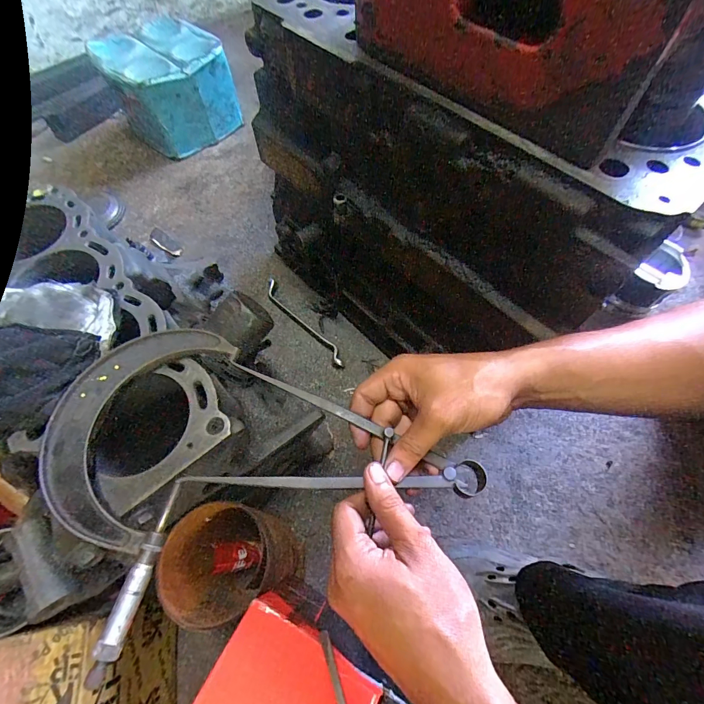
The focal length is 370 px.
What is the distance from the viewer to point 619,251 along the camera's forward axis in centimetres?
26.3

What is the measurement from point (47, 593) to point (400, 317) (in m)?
0.449

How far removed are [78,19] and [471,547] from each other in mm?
1540

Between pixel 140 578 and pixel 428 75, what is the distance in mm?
433

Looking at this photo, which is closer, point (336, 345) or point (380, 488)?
point (380, 488)

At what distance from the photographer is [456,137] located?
1.004ft

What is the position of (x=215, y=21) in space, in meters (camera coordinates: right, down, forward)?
(-0.453, -1.096, 1.214)

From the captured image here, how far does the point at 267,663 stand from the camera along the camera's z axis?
27.5 centimetres

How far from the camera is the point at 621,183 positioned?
0.836ft

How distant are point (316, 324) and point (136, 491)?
1.365ft

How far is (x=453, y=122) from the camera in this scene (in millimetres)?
301

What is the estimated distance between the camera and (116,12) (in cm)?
103.7

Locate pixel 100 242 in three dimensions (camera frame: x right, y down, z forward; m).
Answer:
(-0.270, -0.118, 0.395)

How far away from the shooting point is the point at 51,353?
0.310 meters

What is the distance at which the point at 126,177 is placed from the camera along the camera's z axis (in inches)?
33.81

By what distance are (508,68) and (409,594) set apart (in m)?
0.349

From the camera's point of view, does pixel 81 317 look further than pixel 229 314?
No

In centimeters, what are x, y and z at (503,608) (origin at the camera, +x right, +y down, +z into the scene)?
(16.8, 28.3, 40.4)

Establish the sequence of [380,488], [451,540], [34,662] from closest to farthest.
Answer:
[380,488] → [34,662] → [451,540]

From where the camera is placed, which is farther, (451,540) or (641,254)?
(451,540)

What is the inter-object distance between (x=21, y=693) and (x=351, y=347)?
0.511 metres

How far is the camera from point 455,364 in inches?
10.85

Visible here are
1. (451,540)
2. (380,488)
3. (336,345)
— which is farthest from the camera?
(336,345)
